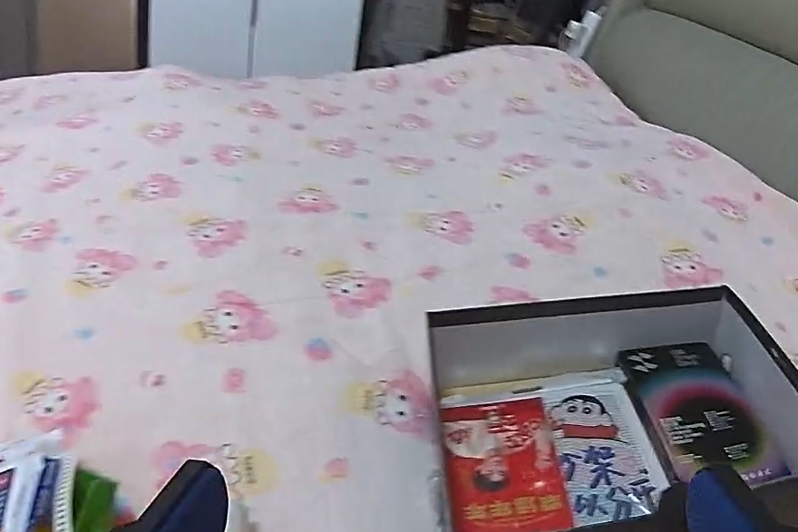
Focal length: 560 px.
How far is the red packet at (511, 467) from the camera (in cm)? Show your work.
True size ≈ 8.5 cm
Opposite edges: (446, 476), (558, 462)
Size in the image = √((558 - 446)² + (476 - 462)²) = 113 px
Distance from the camera = focal length × true size / size in the image = 560 × 8.5 / 113 = 42.1 cm
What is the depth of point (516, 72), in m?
1.145
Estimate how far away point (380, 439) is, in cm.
45.7
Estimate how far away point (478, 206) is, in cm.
80.9
